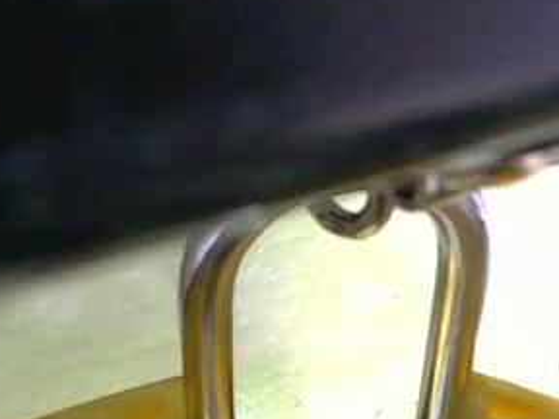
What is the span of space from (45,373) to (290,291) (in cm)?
3.7

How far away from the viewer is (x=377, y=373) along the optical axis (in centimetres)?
12.9

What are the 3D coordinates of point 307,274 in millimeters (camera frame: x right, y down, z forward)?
(4, 10, 121)

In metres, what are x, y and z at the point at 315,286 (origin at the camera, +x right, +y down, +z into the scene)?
(0.006, 0.012, 0.122)

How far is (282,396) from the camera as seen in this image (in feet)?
0.389

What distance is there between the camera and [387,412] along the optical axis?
0.427 ft

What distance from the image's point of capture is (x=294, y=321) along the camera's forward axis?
0.119m

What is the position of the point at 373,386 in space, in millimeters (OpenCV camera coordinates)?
(16, 29, 128)

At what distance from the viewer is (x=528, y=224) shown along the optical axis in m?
0.149

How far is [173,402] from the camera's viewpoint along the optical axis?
0.089m

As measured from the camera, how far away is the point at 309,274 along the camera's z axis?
12.1cm

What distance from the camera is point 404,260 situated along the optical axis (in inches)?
5.17

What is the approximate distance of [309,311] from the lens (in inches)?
4.76
